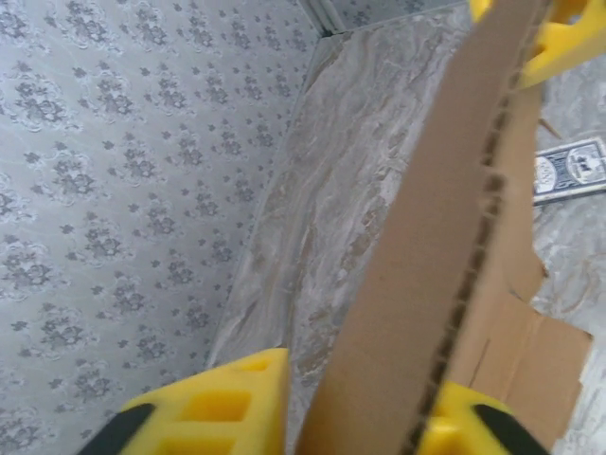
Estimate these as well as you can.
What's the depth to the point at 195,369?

612 mm

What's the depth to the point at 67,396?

455 mm

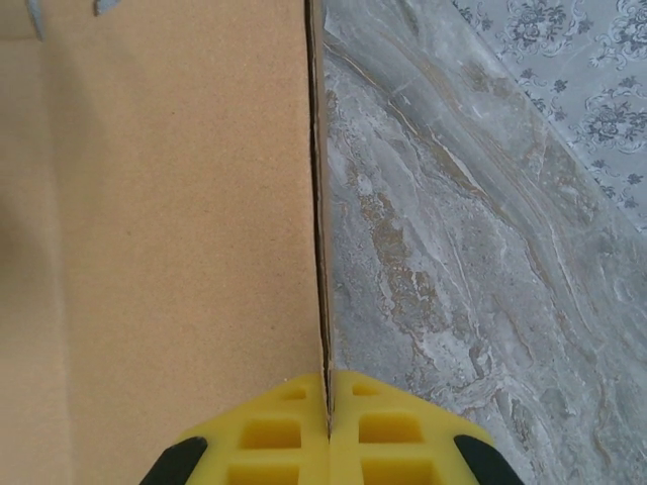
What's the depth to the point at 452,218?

328 mm

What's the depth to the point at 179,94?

192 mm

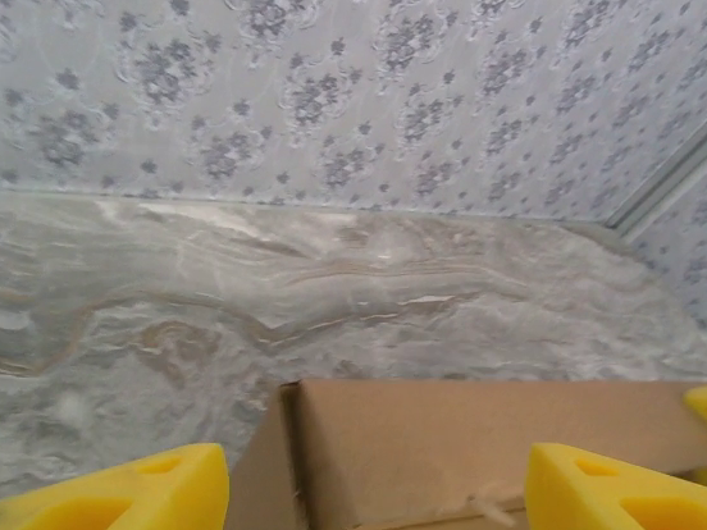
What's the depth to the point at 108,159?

383 mm

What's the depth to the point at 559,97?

529 mm

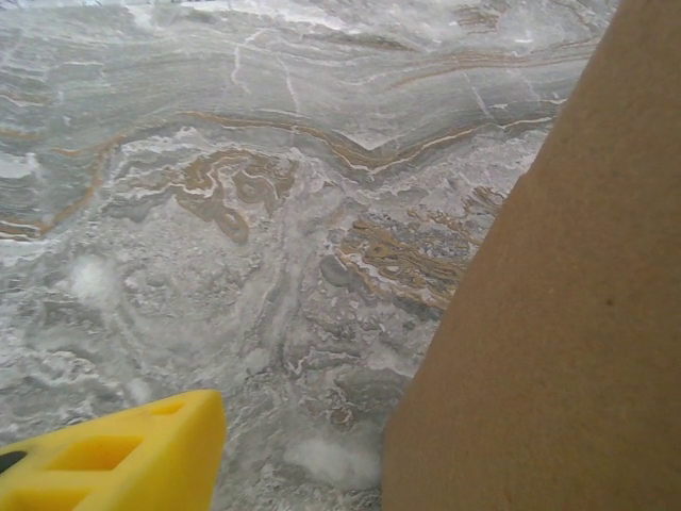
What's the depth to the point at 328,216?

186 mm

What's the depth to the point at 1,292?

150 mm

